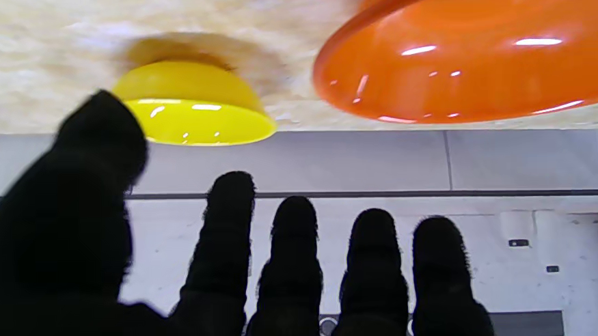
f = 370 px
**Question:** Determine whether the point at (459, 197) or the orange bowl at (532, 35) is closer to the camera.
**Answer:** the orange bowl at (532, 35)

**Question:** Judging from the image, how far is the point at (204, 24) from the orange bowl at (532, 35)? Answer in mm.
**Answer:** 209 mm

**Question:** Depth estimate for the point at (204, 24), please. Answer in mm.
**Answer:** 237 mm

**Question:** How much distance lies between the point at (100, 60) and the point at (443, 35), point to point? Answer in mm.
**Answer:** 254 mm

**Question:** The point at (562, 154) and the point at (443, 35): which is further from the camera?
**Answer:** the point at (562, 154)

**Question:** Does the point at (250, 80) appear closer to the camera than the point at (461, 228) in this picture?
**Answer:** yes

